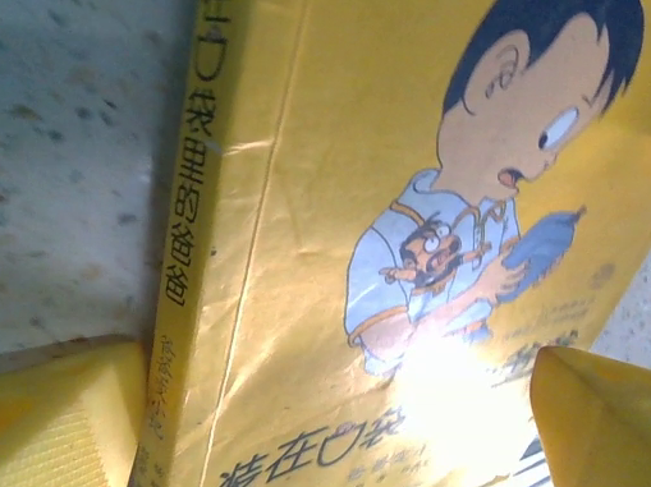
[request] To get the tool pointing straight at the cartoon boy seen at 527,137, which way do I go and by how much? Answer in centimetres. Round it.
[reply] 4 cm to the right, then 4 cm up
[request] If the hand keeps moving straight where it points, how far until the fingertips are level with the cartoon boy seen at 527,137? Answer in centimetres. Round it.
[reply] 3 cm
